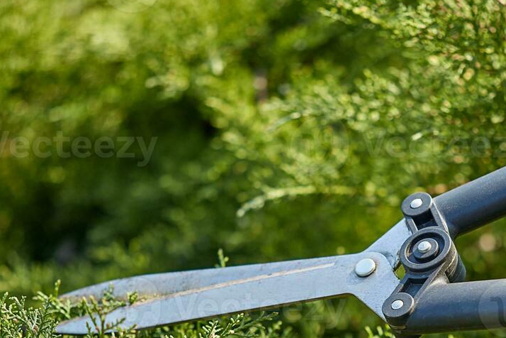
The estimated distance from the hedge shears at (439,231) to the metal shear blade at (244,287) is 14.6 cm.
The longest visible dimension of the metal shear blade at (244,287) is 24.3 cm.
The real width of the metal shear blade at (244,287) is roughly 2.9 cm.
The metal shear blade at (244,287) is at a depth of 95.6 cm.
